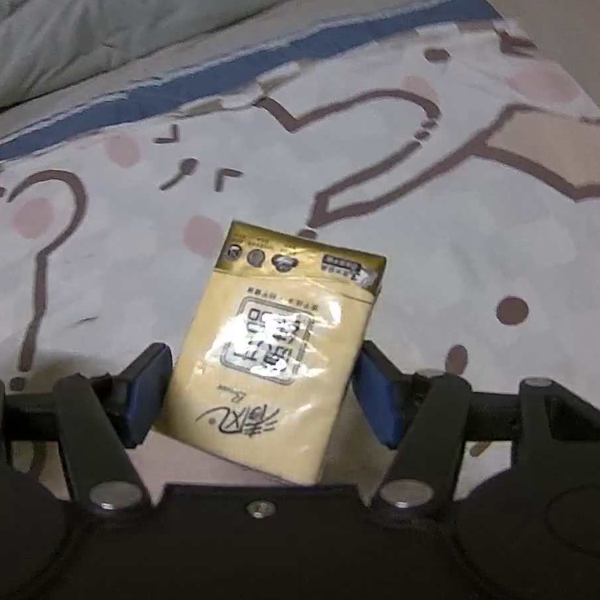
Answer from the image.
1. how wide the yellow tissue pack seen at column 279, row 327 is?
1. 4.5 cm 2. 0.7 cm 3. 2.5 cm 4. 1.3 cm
1
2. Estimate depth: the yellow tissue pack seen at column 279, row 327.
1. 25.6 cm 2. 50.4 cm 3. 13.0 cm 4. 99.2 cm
3
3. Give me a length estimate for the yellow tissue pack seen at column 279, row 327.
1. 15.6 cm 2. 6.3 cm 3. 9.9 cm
2
